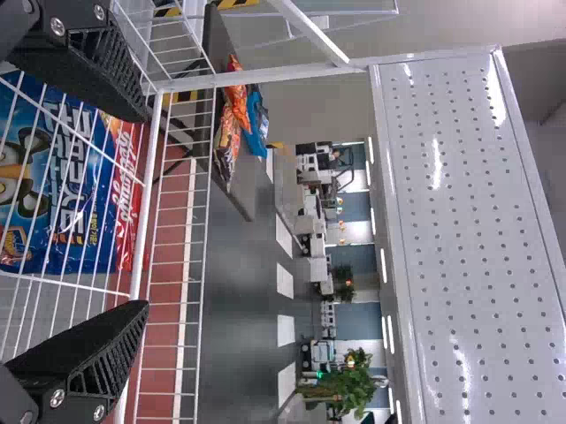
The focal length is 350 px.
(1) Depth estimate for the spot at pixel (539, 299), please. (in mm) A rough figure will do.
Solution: 387 millimetres
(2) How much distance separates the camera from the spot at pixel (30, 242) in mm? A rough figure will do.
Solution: 416 millimetres
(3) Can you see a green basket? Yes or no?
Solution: no
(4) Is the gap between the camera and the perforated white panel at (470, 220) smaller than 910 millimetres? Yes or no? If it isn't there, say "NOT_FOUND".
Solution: yes
